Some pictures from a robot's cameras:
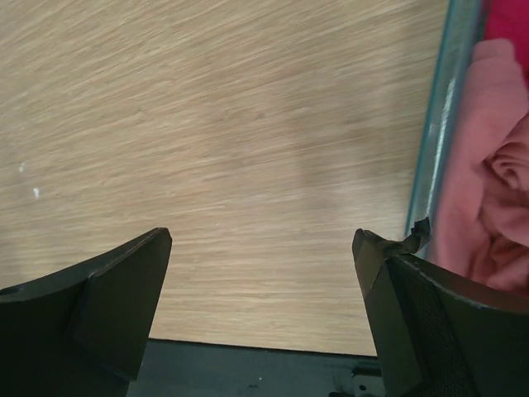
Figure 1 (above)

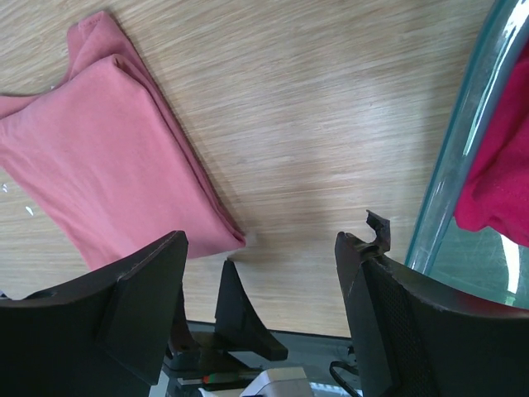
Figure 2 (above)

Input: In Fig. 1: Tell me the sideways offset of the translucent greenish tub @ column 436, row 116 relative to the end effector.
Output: right 95 mm
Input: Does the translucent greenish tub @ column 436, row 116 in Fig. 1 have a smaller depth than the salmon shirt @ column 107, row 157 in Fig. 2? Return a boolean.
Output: true
